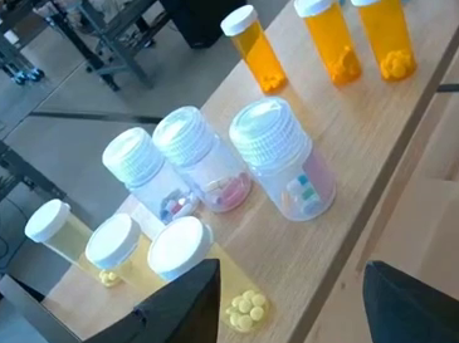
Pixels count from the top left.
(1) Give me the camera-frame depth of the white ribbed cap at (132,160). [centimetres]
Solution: 24.1 centimetres
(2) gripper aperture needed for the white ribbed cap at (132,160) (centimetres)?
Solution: 3.1 centimetres
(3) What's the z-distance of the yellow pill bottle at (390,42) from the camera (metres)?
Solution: 0.243 metres
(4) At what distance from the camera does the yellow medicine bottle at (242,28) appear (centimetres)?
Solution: 28.6 centimetres
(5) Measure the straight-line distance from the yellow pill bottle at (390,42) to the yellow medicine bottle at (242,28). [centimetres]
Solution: 10.4 centimetres
